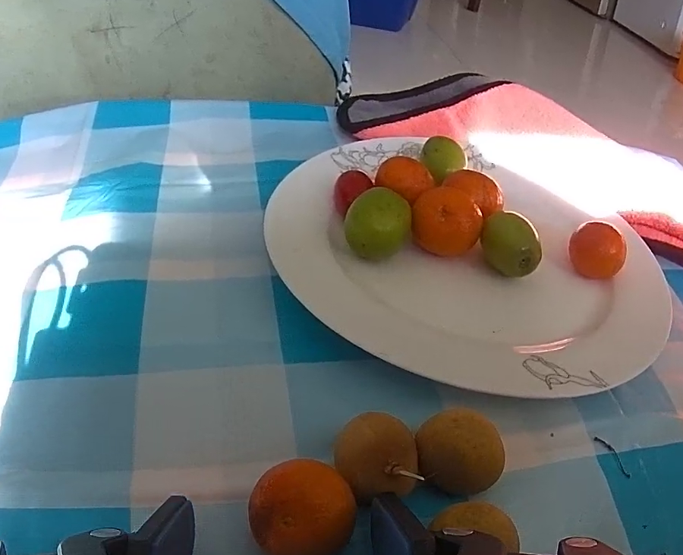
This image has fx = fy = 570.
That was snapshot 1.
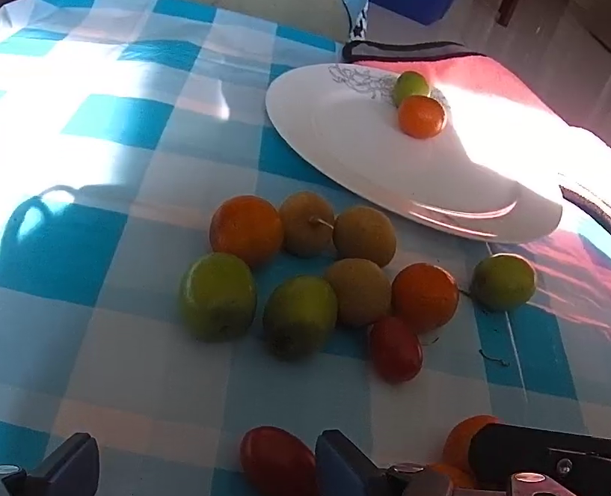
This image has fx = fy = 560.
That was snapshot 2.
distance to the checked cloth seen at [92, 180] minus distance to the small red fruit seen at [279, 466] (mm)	97
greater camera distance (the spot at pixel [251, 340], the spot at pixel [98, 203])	spot at pixel [98, 203]
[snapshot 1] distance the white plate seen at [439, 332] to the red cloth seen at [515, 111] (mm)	226
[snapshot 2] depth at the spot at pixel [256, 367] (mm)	209
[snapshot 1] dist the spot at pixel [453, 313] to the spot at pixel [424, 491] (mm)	87
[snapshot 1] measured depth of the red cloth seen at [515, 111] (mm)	381
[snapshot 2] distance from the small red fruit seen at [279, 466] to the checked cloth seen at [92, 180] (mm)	172
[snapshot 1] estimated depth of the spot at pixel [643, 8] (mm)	2338
